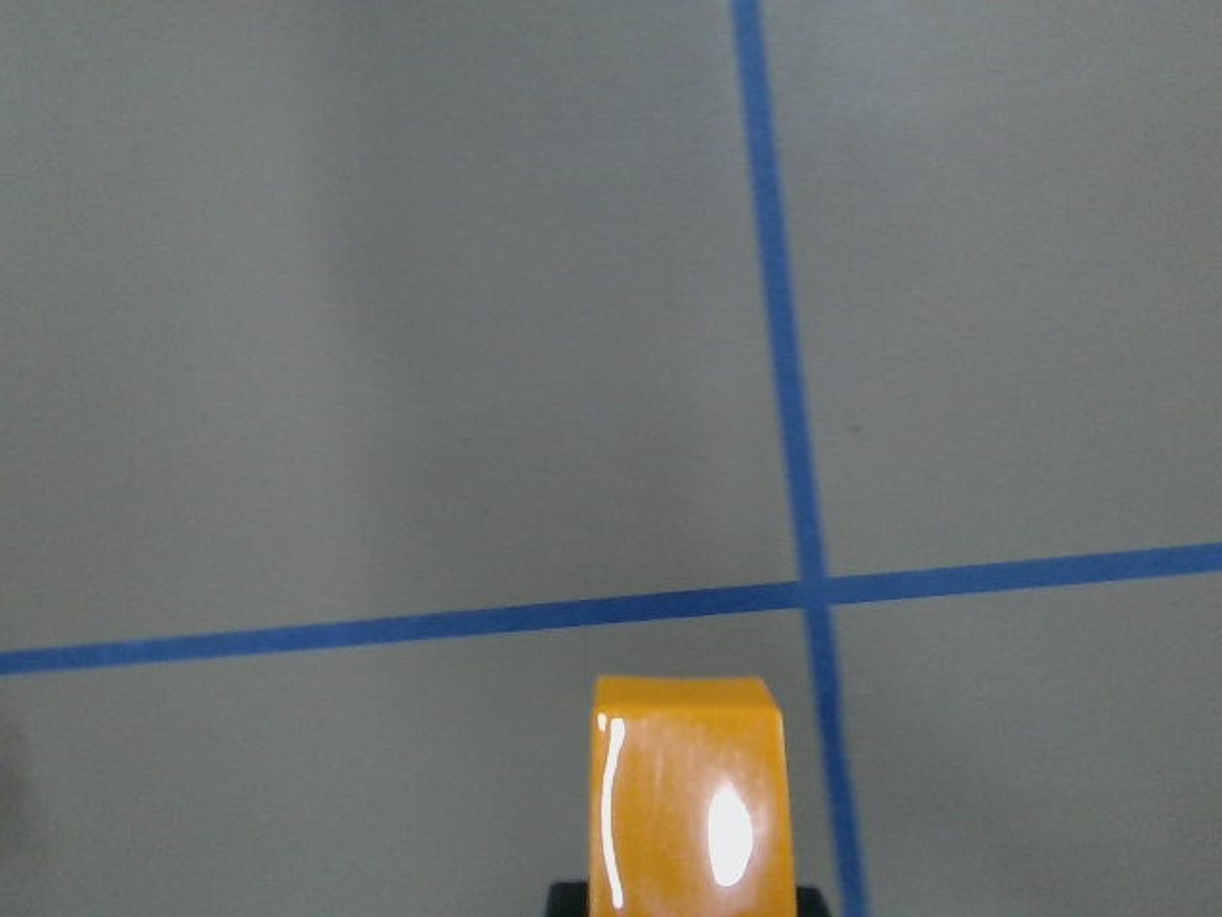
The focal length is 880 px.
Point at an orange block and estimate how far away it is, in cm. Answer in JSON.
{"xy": [690, 788], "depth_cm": 13.4}
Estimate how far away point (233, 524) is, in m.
0.349
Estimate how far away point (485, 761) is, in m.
0.339
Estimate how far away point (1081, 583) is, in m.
0.304
